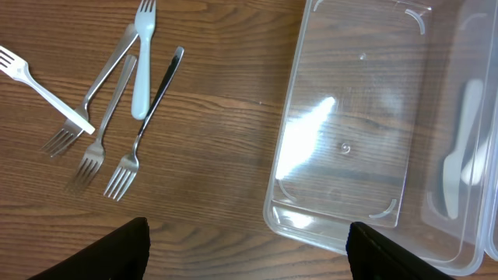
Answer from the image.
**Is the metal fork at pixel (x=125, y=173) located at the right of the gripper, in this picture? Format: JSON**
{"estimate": false}

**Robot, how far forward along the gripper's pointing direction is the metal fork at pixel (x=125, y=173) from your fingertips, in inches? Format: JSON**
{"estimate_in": 7.3}

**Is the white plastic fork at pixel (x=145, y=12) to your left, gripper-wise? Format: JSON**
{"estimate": true}

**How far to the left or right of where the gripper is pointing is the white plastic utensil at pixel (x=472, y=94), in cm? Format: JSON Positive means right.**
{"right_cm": 28.4}

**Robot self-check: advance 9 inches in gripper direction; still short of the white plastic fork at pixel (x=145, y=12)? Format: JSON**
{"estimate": true}

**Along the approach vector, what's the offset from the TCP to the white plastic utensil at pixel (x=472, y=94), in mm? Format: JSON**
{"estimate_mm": 242}

